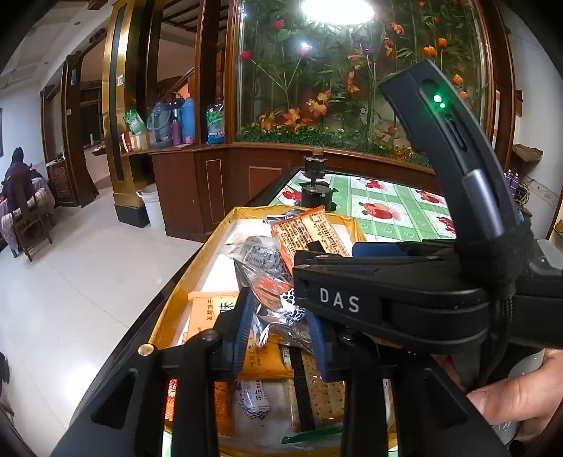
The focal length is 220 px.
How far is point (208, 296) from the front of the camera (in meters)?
0.188

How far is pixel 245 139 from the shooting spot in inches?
53.27

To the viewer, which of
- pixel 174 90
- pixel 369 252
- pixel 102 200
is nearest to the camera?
pixel 369 252

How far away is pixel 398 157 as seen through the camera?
3.833 feet

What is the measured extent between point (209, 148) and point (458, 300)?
1487mm

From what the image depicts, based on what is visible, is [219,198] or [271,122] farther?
[219,198]

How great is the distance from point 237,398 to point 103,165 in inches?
169.86

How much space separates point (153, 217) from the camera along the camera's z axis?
1.738m

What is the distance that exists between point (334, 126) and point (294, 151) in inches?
12.39

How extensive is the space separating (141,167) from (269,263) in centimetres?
204.8

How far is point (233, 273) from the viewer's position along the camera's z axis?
0.254 m

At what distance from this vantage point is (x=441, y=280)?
49 mm

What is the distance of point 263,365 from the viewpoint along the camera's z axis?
12.7 cm

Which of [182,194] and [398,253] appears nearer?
[398,253]

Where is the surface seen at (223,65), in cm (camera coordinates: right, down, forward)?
(-41.2, -126.2, 118.6)

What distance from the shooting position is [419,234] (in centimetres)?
37.0

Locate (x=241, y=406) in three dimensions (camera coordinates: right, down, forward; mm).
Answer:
(-29, 127, 124)

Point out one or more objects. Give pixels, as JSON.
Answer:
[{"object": "clear crinkly snack bag", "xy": [278, 302]}]
